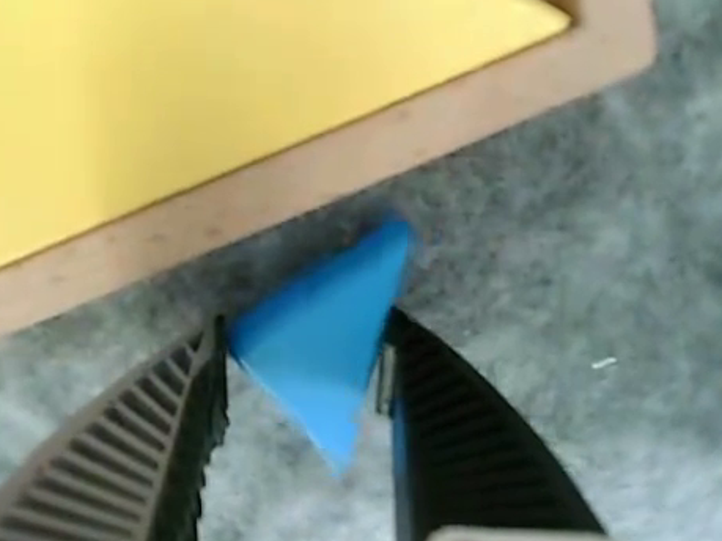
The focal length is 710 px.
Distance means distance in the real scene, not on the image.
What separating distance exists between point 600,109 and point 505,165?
17mm

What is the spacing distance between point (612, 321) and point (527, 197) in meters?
0.036

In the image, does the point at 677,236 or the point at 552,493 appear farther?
the point at 677,236

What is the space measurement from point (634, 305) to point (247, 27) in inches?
3.59

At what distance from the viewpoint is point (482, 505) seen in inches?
3.42

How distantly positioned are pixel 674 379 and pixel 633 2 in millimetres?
83

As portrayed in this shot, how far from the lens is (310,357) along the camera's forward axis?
11.5 cm

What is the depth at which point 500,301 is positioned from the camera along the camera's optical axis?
0.432ft

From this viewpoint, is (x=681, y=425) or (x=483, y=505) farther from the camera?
(x=681, y=425)

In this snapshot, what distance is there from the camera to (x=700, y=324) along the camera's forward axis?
0.150 meters

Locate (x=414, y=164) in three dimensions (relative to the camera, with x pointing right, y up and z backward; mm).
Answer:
(8, 16, -108)

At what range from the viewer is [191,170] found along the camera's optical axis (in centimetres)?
10.0

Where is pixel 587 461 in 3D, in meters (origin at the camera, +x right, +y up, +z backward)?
(0.048, -0.041, -0.161)

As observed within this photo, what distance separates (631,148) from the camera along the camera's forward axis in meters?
0.123

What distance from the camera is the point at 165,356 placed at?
0.107m

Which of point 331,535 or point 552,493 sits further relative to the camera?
point 331,535

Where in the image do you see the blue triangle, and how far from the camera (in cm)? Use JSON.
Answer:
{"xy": [320, 318], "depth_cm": 11.2}

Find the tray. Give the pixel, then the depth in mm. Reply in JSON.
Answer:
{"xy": [277, 208], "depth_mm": 106}

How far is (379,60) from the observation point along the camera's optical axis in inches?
3.93
